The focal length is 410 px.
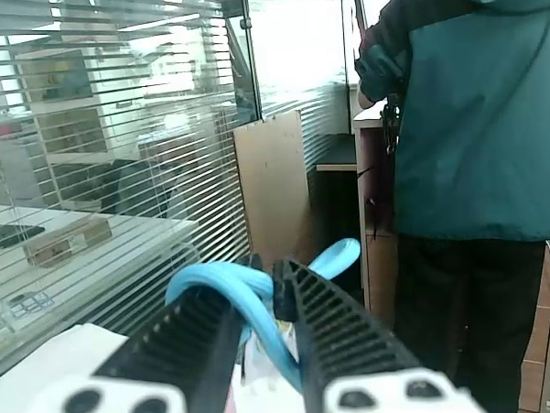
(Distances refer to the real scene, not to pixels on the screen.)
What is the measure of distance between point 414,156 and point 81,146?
2.215ft

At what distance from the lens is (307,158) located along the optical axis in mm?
1578

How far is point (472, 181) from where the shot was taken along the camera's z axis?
820 millimetres

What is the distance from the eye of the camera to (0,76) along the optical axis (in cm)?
68.5

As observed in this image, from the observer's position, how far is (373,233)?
1198mm

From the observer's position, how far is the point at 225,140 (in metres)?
1.179

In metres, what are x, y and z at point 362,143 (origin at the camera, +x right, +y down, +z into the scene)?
(0.238, -0.171, 1.111)

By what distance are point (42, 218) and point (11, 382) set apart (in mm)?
274

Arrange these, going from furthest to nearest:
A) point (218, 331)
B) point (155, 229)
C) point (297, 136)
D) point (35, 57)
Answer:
point (297, 136)
point (155, 229)
point (35, 57)
point (218, 331)

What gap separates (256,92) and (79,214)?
0.664m

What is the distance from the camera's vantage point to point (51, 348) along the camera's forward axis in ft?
2.393

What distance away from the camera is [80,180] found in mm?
819

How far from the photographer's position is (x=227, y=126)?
118.5 centimetres

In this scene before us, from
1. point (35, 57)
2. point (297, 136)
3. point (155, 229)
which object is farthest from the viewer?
point (297, 136)

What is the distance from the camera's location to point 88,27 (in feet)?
2.669

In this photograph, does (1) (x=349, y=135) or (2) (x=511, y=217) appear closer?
(2) (x=511, y=217)

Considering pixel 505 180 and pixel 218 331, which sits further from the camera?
pixel 505 180

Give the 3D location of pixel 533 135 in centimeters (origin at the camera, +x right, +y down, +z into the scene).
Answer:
(48.7, -13.4, 76.2)

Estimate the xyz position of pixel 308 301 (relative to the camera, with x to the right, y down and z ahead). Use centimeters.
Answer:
(0.9, 2.6, 11.3)

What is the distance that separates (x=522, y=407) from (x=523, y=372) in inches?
5.07

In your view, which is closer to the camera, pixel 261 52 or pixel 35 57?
pixel 35 57

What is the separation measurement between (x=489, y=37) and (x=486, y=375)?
2.601 ft

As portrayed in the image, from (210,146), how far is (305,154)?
0.516 metres
